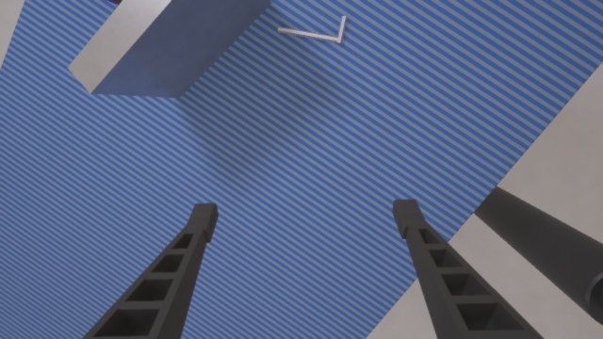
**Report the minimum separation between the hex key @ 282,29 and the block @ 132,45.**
0.029 m.

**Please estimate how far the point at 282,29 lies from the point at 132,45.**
0.194 m.

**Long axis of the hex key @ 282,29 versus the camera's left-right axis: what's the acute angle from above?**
11 deg.

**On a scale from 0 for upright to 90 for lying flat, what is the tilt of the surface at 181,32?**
0 deg.

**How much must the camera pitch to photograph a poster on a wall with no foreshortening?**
76 deg.

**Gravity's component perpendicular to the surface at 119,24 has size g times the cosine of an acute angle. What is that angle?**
0 deg.

